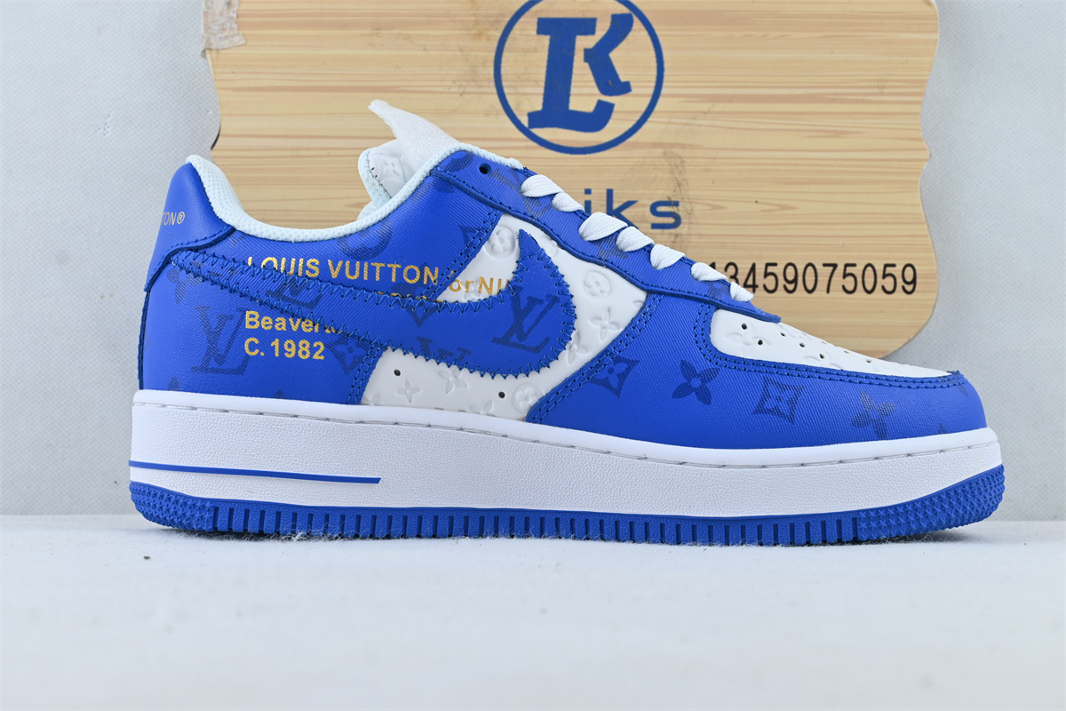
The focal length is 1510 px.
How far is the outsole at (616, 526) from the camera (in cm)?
52.1
